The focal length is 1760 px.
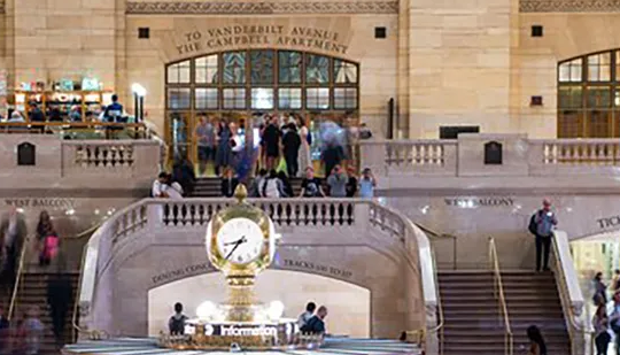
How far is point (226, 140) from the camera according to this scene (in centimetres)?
3760

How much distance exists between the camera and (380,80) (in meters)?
42.2

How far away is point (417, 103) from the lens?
136 ft

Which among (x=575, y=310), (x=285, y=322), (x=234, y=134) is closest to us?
(x=285, y=322)

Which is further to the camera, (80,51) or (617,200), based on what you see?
(80,51)

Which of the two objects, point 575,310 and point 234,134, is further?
point 234,134

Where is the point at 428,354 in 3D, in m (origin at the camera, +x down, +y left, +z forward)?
(2.94, -1.98, 29.27)

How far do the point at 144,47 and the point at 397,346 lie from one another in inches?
1070

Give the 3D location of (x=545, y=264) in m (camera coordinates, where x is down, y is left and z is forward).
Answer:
(1.65, -4.44, 33.22)

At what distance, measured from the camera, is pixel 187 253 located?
1268 inches

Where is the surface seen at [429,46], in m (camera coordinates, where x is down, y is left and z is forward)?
(-3.08, -2.82, 41.47)

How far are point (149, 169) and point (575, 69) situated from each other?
12.8 m

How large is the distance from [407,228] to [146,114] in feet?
38.2

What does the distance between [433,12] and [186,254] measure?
11947 mm

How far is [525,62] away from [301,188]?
884 cm

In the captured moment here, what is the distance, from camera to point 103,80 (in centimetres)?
4141

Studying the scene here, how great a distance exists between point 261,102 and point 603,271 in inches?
361

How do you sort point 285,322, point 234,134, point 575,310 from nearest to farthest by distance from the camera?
point 285,322 → point 575,310 → point 234,134

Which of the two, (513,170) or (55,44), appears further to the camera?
(55,44)

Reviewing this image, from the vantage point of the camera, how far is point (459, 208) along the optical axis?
114ft

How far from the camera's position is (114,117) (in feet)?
121

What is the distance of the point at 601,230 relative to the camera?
34994 mm

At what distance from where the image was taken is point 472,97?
1629 inches
